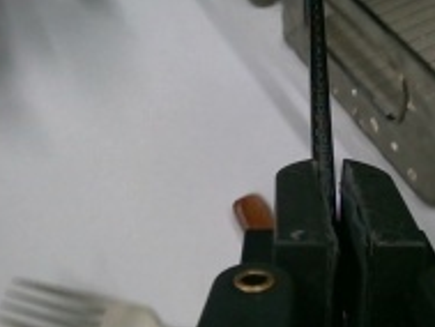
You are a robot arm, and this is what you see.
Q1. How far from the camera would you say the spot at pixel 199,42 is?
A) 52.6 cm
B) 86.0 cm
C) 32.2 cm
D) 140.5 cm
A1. C

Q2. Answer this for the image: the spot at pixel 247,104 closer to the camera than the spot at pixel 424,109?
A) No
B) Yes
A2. A

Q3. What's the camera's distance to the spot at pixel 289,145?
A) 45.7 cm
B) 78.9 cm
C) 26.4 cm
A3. C

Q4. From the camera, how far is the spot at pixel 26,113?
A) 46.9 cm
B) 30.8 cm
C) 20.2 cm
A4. B

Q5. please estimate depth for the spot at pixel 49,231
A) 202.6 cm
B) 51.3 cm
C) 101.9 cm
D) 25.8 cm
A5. D

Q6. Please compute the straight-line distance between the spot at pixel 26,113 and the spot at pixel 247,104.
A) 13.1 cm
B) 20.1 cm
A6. A

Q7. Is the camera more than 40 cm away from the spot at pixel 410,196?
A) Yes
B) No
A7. B

